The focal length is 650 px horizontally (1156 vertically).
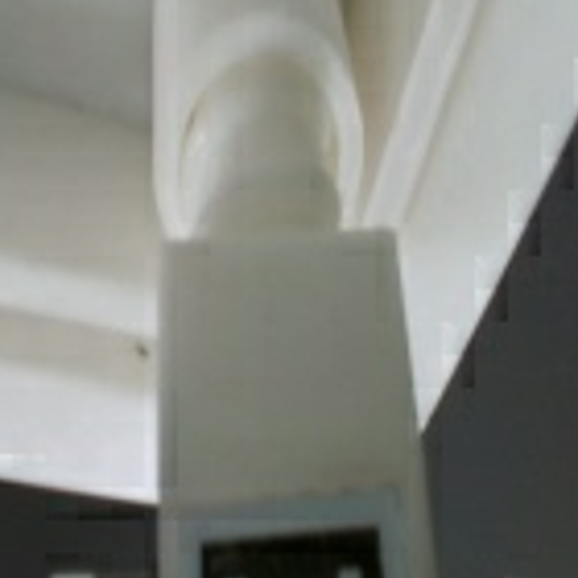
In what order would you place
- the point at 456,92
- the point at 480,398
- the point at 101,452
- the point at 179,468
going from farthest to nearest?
1. the point at 480,398
2. the point at 101,452
3. the point at 456,92
4. the point at 179,468

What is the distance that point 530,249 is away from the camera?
0.159 metres

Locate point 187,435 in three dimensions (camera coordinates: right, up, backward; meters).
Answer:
(-0.011, -0.009, -0.072)

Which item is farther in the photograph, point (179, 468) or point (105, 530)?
point (105, 530)

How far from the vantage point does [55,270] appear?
0.112 meters

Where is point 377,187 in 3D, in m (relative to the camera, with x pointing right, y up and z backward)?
(0.015, 0.010, -0.111)

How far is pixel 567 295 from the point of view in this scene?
0.168 m

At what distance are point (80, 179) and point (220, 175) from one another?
4.6 centimetres

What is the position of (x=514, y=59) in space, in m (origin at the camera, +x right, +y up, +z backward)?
(0.034, 0.020, -0.102)

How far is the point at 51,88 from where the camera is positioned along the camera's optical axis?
0.121 meters

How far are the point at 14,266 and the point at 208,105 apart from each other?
44 millimetres

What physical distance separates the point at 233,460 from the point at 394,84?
5.2 cm

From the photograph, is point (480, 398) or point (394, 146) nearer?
point (394, 146)

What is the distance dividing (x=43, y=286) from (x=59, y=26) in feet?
0.088

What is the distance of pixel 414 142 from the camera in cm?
10.8

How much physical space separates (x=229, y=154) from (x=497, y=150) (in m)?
0.049

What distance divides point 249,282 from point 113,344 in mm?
51

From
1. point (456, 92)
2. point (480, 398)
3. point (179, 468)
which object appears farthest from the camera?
point (480, 398)

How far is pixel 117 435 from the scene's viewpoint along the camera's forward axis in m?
0.124

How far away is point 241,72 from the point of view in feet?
0.284

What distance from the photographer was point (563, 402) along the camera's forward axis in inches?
7.35

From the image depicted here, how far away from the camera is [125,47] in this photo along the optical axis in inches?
4.70

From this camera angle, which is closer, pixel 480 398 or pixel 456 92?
pixel 456 92
